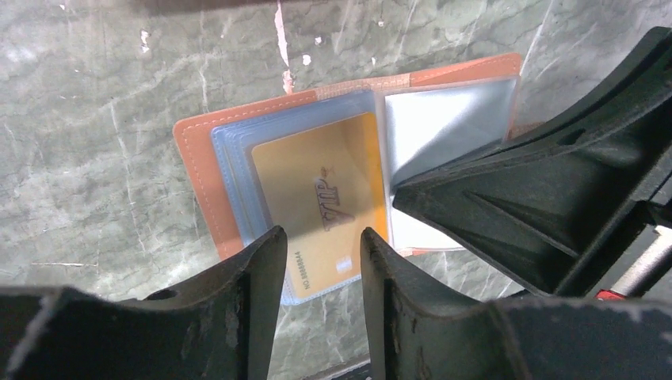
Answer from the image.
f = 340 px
distance from the yellow card at pixel (316, 198) to the holder at pixel (207, 157)? No need to be exact.
=> 5 centimetres
Can you tell how far the spot at (393, 252) is from the camera? No need to be exact.
=> 11 centimetres
Between the spot at (196, 69) and the yellow card at pixel (316, 198), which is at greater depth?
=> the yellow card at pixel (316, 198)
Estimate the distance from the camera to the spot at (528, 165). No need to be exact.
=> 13 centimetres
How much extra depth does the spot at (314, 195) have over the spot at (89, 20)? No need to be exact.
=> 4 centimetres
Find the real distance, not the image one, between the spot at (528, 165) and the spot at (96, 158). No need to be exact.
=> 17 centimetres
how far away is the spot at (96, 158) from the camera in this shot
No need to be exact.
=> 13 centimetres
The spot at (196, 69) and the spot at (393, 252): distance? No need to be exact.
=> 10 centimetres
